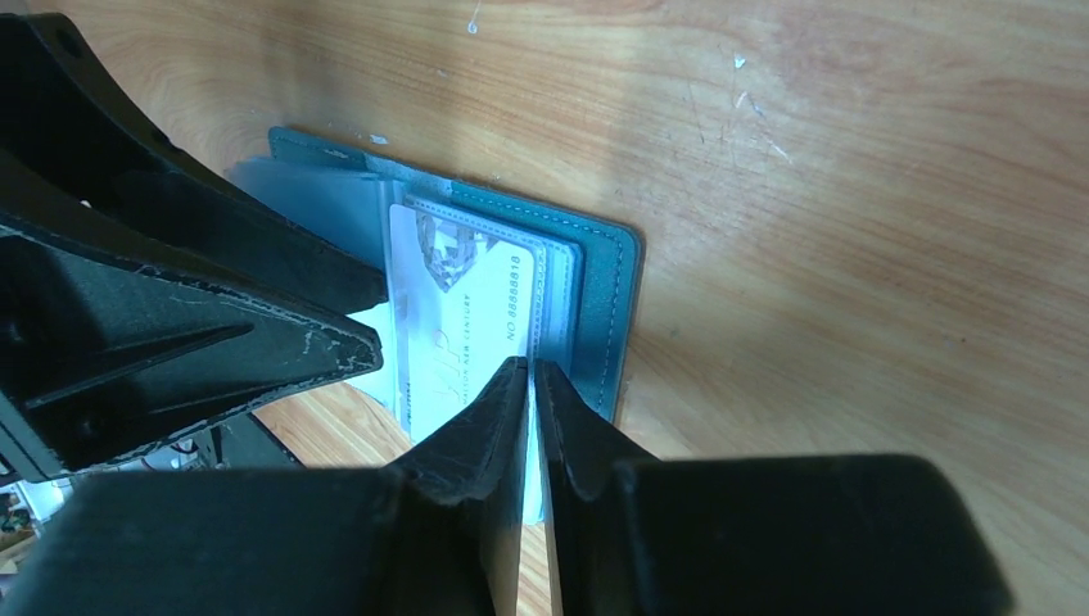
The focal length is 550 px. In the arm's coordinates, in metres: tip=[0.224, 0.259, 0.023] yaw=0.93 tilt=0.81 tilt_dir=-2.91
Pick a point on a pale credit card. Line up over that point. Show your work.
Pale credit card: at (459, 275)
Where the gripper would land: (548, 352)
Error right in the picture ≈ -0.022 m
Error up in the picture ≈ 0.022 m
Picture right, in the arm's axes = (cos(yaw), sin(yaw)) = (cos(0.93), sin(0.93)) = (0.598, 0.802)
Picture up, in the arm's axes = (-sin(yaw), cos(yaw)) = (-0.802, 0.598)
Move = error right × picture right + error up × picture up = -0.022 × (0.598, 0.802) + 0.022 × (-0.802, 0.598) = (-0.031, -0.004) m
Target = tip + move = (0.224, 0.259) + (-0.031, -0.004) = (0.193, 0.255) m
Distance to move = √((-0.031)² + (-0.004)²) = 0.031 m
Lined up to begin with (within 0.02 m)? 0.031 ≥ 0.02, so no
